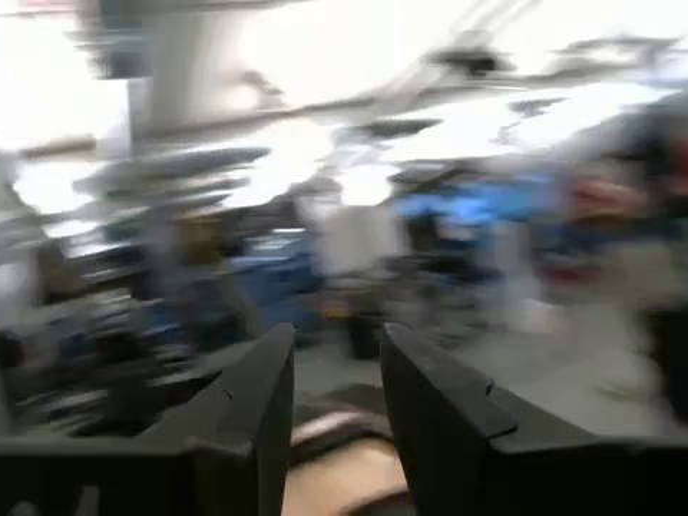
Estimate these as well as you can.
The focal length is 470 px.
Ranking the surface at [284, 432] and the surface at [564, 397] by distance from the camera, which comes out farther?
surface at [564, 397]
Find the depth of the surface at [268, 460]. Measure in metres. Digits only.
0.06
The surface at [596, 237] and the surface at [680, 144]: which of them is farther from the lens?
surface at [596, 237]
